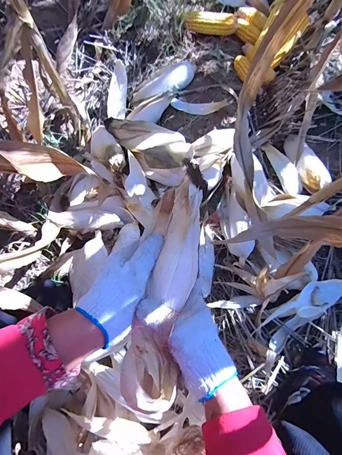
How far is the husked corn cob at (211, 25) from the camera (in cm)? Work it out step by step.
Opposite edges: (184, 21), (237, 25)
Actual size ≈ 16.1 cm
Size in pixels = √((237 − 184)² + (25 − 21)²) = 53 px
Focal length ≈ 270 px
Distance = focal length × actual size / size in pixels = 270 × 16.1 / 53 = 82.0 cm
